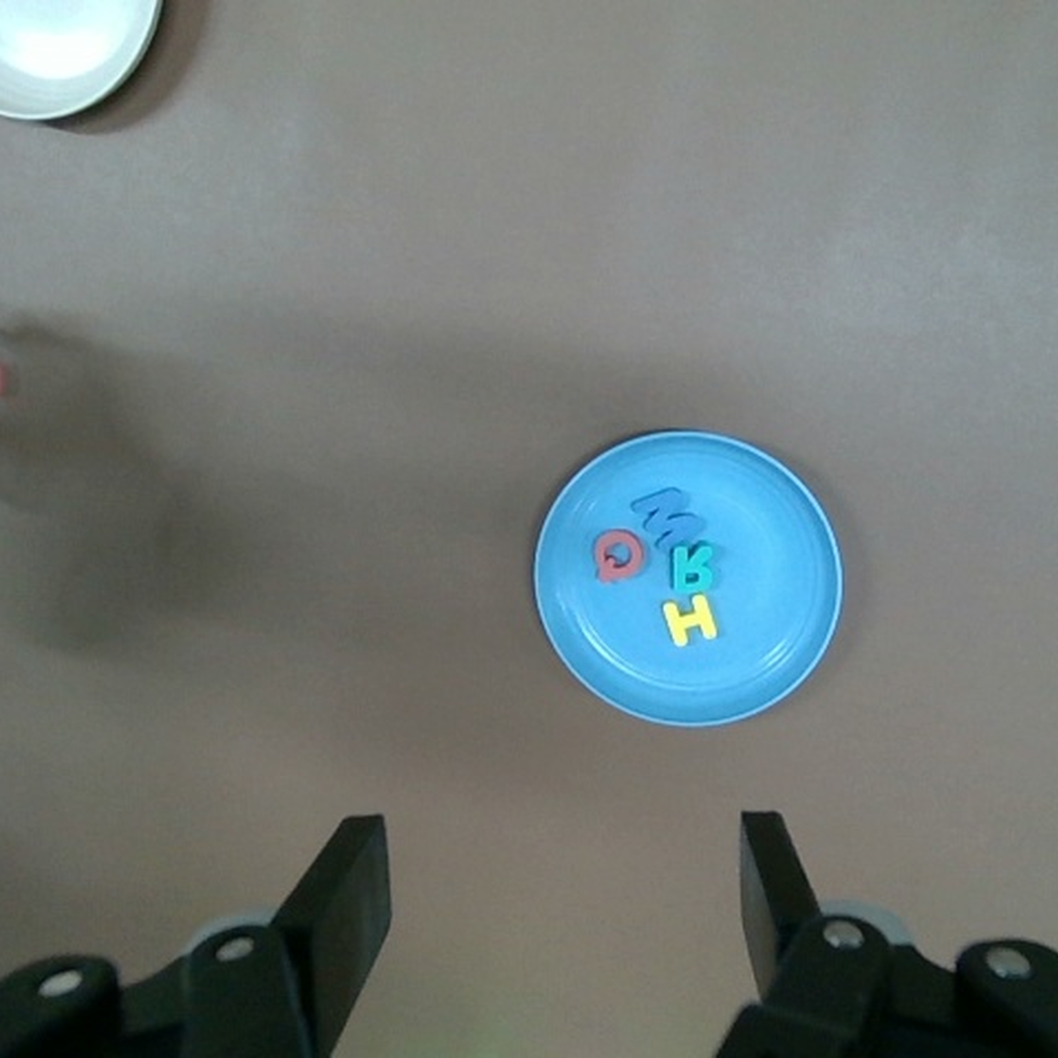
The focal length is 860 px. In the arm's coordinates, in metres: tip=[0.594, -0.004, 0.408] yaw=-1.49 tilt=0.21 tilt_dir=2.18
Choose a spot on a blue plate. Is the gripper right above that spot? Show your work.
Blue plate: pixel (792, 640)
Going straight down, the gripper lands at: (710, 488)
Offset right in the image ≈ 0.055 m
Offset up in the image ≈ -0.099 m
Image right, in the arm's axes = (cos(yaw), sin(yaw)) = (cos(-1.49), sin(-1.49)) = (0.081, -0.997)
Image up, in the arm's axes = (-sin(yaw), cos(yaw)) = (0.997, 0.081)
Move = offset right × image right + offset up × image up = 0.055 × (0.081, -0.997) + (-0.099) × (0.997, 0.081) = (-0.094, -0.063) m
Goal = tip + move = (0.594, -0.004) + (-0.094, -0.063) = (0.500, -0.067) m
Distance to move = √((-0.094)² + (-0.063)²) = 0.113 m
Lined up (within 0.02 m)? 0.113 ≥ 0.02, so no
